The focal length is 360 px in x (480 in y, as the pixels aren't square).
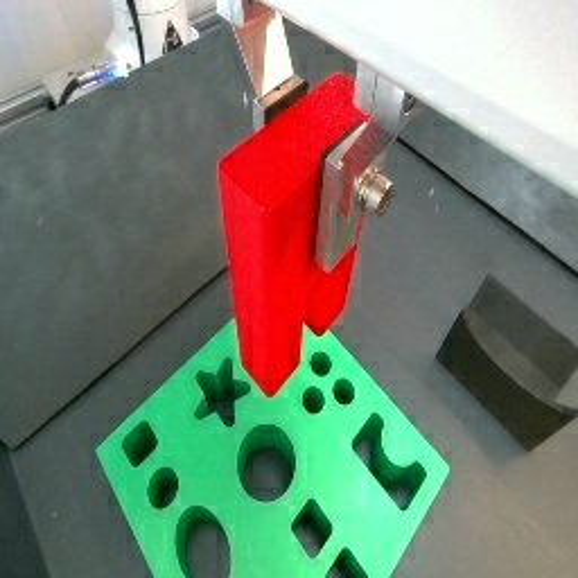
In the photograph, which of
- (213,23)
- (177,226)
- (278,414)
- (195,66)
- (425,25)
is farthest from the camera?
(213,23)

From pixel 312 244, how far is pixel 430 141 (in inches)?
22.36

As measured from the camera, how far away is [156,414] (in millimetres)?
336

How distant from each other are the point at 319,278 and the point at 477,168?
0.544 m

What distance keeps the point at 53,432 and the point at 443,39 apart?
1.450 ft

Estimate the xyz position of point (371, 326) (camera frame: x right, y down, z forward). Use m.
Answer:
(0.113, 0.033, 0.447)

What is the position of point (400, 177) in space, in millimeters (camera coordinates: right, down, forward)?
(195, -141, 580)

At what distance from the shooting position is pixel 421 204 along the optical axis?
0.551 metres

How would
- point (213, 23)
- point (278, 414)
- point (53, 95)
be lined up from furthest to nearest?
point (213, 23) > point (53, 95) > point (278, 414)

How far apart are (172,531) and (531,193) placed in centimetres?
61.9

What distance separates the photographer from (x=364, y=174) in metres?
0.110

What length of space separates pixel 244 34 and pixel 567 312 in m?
0.525

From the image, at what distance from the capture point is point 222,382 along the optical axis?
37.5 cm

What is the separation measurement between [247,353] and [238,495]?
0.561 feet

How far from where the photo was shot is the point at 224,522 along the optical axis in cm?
29.5

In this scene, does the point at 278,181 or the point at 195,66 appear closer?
the point at 278,181

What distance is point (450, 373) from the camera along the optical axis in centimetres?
41.8

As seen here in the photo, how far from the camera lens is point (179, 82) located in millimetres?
575

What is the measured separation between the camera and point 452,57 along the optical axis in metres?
0.066

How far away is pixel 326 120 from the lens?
131 mm

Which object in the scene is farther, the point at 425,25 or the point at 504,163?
the point at 504,163

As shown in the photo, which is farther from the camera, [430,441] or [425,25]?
[430,441]

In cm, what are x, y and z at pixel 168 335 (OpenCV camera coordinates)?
(-14.0, 4.0, 43.5)
